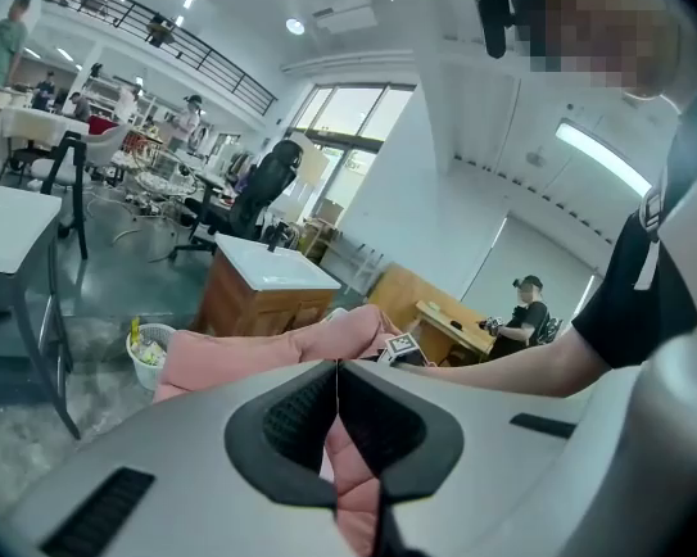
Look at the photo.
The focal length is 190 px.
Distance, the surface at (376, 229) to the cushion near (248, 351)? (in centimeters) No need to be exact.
311 cm
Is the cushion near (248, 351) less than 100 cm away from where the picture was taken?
yes
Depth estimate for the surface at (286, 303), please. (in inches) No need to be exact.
34 in
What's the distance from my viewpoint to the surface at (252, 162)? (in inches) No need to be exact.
193 in
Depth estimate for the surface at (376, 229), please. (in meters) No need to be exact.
3.36 m
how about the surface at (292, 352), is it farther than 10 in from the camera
yes
